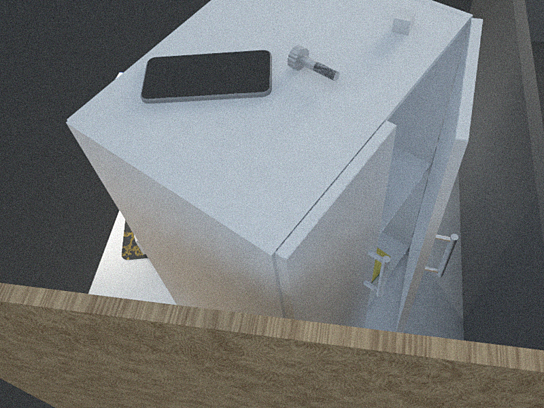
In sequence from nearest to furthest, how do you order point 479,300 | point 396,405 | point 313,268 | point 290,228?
point 290,228 → point 313,268 → point 396,405 → point 479,300

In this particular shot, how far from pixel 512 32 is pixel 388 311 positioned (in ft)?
1.924

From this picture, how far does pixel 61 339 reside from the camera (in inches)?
25.48

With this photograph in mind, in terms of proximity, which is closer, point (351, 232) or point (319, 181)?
point (319, 181)

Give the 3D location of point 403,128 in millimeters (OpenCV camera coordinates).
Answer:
(226, -129, 913)

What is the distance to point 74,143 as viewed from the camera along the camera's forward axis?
2.510 meters

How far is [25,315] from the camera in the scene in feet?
1.917

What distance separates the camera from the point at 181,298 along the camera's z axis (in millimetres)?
1017

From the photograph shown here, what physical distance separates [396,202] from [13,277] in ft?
5.866

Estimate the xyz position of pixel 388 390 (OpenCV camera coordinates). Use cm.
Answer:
(13.2, 21.1, 60.1)

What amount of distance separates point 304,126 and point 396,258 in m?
0.654

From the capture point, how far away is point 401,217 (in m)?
1.120

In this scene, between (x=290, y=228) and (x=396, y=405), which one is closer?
(x=290, y=228)

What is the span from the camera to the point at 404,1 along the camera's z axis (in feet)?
2.326

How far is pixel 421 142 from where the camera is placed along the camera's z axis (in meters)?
0.908

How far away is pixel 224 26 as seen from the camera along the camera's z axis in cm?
71.3

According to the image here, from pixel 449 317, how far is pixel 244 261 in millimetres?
673

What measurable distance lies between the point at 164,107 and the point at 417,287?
0.518 m

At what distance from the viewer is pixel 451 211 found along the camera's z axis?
1239 millimetres

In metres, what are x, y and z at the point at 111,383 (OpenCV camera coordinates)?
(-0.248, 0.276, 0.818)

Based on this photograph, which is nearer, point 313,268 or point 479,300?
point 313,268

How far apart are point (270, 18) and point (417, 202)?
504 mm

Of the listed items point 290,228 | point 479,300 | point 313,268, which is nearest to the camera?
point 290,228
